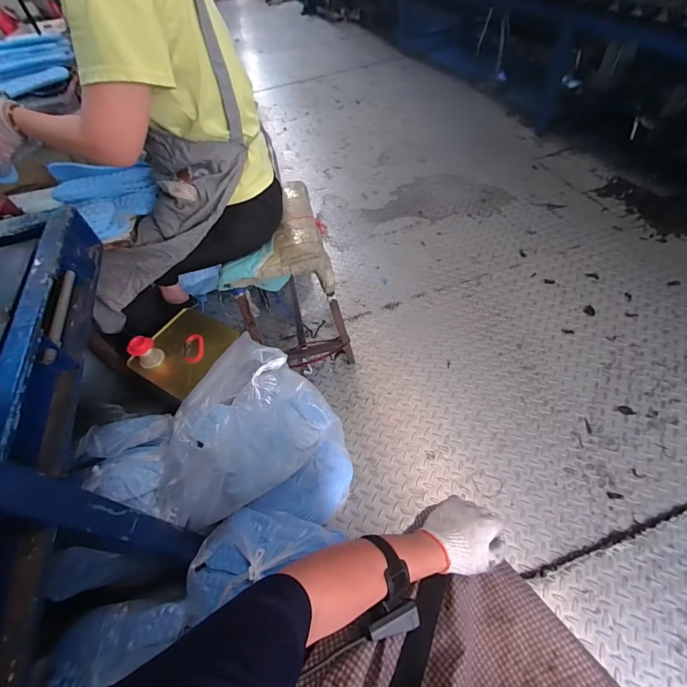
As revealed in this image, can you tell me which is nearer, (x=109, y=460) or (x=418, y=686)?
(x=418, y=686)

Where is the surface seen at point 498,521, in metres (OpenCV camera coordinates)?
(0.224, 0.258, 0.516)

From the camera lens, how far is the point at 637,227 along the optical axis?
63.07 inches

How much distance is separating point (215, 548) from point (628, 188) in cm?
234.7

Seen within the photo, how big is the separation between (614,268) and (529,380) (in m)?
0.724

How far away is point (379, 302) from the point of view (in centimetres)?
144.7

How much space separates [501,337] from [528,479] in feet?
1.643

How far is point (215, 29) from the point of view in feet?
2.037

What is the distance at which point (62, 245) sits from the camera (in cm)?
62.2

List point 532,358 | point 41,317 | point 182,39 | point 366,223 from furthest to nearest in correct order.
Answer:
point 366,223 → point 532,358 → point 182,39 → point 41,317

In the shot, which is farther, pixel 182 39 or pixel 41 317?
pixel 182 39

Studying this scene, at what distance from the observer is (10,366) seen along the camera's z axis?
18.04 inches

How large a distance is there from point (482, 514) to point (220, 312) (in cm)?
131.0

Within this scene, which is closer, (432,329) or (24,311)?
(24,311)

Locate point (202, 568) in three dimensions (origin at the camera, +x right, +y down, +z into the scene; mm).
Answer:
(-304, 484, 765)

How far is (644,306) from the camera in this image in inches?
52.71

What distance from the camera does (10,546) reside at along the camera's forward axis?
15.36 inches

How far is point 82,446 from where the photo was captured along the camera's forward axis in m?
0.734

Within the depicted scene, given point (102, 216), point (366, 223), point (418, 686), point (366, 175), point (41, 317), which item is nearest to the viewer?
point (418, 686)

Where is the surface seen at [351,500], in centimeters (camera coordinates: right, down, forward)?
(2.3, 44.9, 101.9)

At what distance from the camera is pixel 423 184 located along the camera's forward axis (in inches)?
79.09

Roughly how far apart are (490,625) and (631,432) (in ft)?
2.901

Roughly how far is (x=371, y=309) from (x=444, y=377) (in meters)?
0.408
